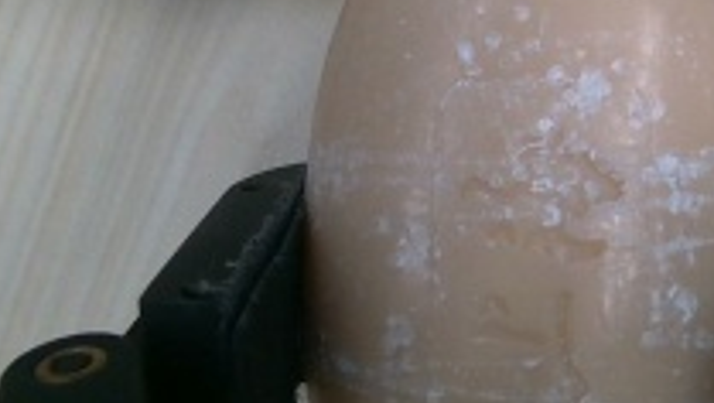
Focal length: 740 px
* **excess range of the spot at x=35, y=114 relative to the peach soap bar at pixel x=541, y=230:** 104 millimeters
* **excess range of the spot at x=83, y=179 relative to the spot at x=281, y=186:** 81 millimeters
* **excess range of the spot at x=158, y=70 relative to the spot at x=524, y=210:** 97 millimeters
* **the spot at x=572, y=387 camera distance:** 71 millimeters
